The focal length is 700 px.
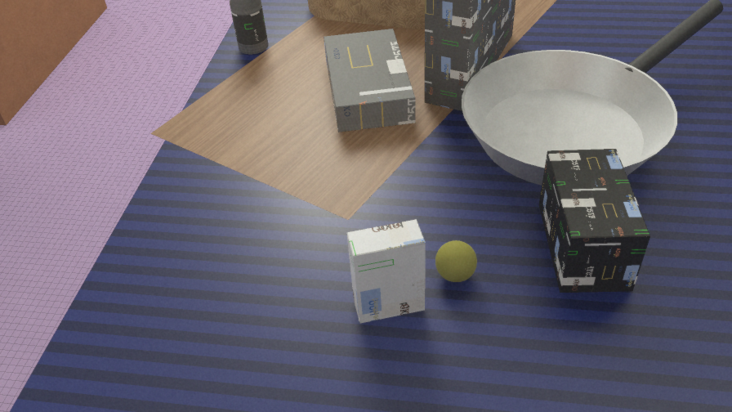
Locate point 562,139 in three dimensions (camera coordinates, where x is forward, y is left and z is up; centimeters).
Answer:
(81.9, -23.1, 7.8)

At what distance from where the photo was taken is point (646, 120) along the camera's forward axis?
0.819 meters

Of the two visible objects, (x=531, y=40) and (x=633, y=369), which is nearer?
(x=633, y=369)

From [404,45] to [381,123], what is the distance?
19.7 centimetres

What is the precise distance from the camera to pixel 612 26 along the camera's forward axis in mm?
1008

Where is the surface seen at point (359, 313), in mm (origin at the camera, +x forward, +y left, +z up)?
(633, 6, -98)

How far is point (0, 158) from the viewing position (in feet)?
6.945

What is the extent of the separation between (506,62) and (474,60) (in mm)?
56

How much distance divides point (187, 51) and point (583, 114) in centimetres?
195.8

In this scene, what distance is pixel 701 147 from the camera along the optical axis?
2.626ft

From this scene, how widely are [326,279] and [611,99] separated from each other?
1.445 feet

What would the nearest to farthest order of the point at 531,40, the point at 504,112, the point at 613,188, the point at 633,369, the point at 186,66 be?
the point at 633,369 → the point at 613,188 → the point at 504,112 → the point at 531,40 → the point at 186,66

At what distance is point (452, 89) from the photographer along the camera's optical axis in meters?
0.861

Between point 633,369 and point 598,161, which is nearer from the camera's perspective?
point 633,369

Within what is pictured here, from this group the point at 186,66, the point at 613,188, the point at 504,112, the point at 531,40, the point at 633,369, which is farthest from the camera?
the point at 186,66

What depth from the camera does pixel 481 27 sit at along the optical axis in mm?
838

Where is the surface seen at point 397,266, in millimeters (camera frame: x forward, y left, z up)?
(601, -27, -53)

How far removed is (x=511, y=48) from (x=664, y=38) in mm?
201

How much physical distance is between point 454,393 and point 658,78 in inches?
21.60

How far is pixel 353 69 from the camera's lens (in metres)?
0.890

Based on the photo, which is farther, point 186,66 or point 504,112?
point 186,66

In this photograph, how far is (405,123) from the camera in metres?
0.861

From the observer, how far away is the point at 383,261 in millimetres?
592
